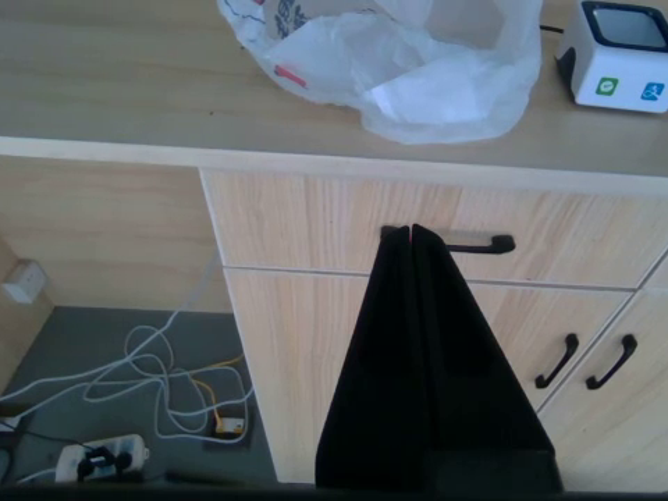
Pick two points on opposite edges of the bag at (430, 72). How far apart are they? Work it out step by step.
Actual size ≈ 22.1 cm
Edge pixels: (267, 72), (537, 72)
Apparent size = 537 − 267 = 270 px
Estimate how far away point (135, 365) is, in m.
1.21
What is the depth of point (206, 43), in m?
0.49
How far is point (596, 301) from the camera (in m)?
0.52
